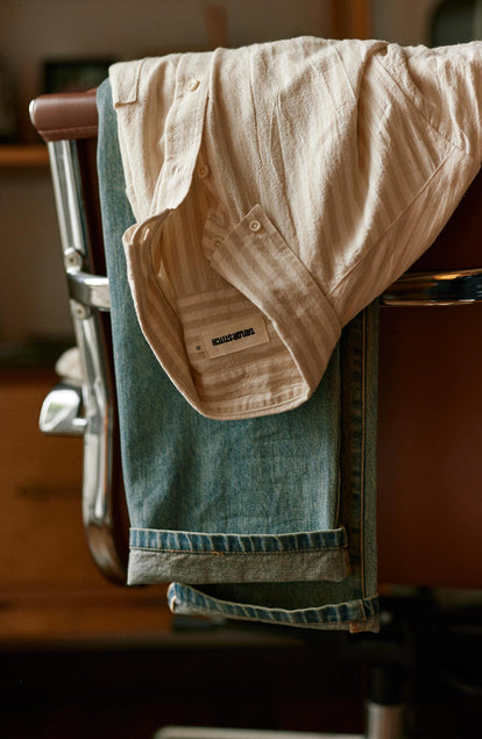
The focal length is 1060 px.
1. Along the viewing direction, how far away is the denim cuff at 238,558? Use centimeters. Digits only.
94.3
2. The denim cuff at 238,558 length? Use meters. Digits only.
0.192
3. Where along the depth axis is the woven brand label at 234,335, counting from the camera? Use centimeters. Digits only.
90.0
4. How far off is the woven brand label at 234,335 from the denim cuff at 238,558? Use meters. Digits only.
0.201
